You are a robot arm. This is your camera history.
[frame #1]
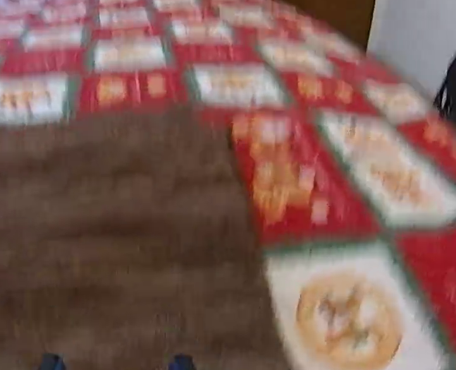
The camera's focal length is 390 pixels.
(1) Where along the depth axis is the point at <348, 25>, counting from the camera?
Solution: 2344 millimeters
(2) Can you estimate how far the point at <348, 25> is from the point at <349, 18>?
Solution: 45 millimeters
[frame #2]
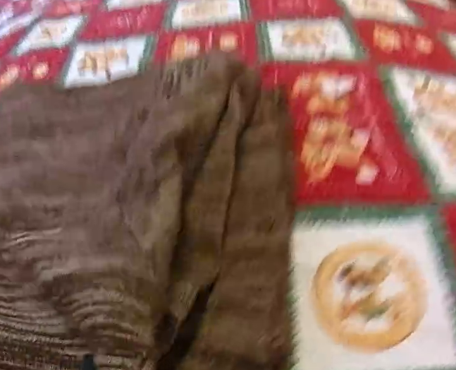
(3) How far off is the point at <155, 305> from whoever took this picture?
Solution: 124 millimeters
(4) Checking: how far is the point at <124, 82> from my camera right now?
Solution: 248 millimeters
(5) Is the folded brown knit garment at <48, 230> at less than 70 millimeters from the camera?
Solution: nope
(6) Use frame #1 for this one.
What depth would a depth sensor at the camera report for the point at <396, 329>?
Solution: 169 millimeters
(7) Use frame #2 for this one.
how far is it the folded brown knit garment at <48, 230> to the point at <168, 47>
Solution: 233 millimeters
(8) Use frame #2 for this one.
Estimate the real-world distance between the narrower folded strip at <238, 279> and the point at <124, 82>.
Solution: 158 millimeters
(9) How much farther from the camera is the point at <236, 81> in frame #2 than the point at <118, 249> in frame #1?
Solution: 78 millimeters
